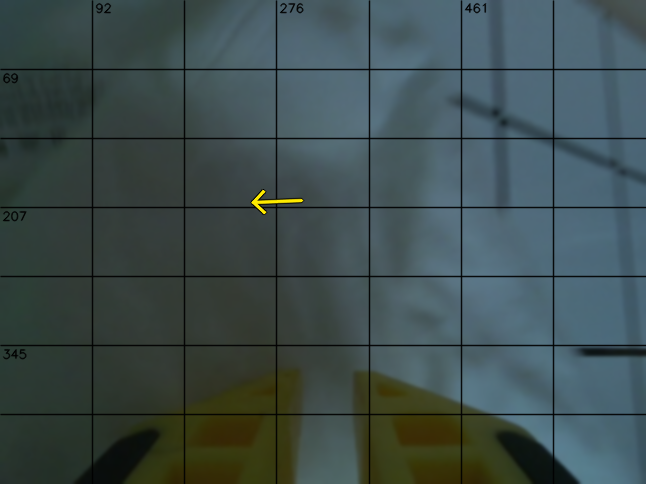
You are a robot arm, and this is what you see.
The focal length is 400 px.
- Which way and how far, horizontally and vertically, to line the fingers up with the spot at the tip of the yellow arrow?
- left by 0.8 inches, up by 1.3 inches
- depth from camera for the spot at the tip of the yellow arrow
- 4.5 inches
